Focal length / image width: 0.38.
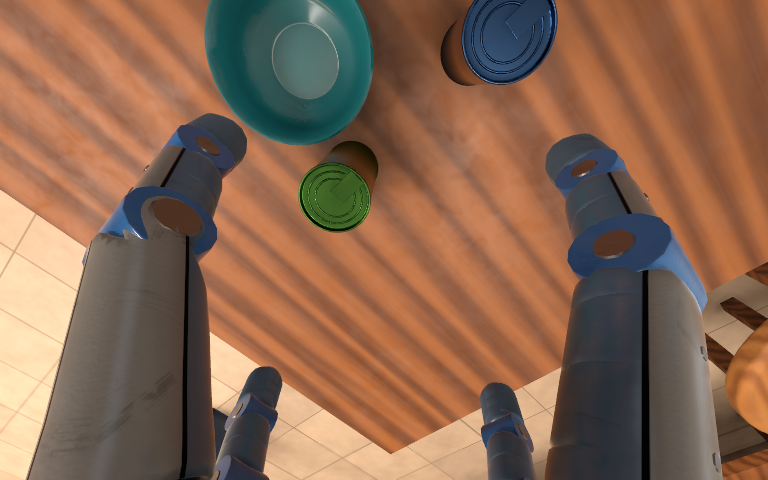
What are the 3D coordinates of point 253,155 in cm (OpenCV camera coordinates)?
(-14.4, -9.3, 34.1)

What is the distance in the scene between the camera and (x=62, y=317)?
5.017 ft

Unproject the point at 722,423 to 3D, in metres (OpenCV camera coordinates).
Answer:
(1.838, 0.996, 1.682)

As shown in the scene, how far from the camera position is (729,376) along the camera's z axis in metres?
0.905

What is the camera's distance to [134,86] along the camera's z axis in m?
0.315

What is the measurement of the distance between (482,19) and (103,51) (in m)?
0.355

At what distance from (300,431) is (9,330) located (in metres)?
1.594

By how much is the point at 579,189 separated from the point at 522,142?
27.6 cm

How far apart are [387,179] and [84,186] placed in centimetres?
35.7

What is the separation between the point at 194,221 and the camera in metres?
0.065

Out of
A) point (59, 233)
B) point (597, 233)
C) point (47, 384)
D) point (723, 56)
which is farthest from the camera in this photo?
point (47, 384)

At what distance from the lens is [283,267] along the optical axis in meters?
0.404

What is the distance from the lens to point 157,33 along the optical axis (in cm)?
29.3

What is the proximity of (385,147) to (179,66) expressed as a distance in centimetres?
21.7

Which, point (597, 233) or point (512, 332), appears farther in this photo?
point (512, 332)

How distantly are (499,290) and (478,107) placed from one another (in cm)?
22.8

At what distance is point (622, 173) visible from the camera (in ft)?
0.249

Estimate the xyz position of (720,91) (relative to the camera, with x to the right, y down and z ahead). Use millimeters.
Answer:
(322, -142, 296)

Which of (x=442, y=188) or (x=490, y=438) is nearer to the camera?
(x=490, y=438)

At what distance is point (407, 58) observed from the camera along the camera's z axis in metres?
0.294

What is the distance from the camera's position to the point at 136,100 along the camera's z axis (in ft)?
1.051

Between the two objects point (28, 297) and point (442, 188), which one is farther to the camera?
point (28, 297)

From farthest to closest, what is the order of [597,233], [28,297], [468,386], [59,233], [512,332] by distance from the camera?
[28,297]
[59,233]
[468,386]
[512,332]
[597,233]
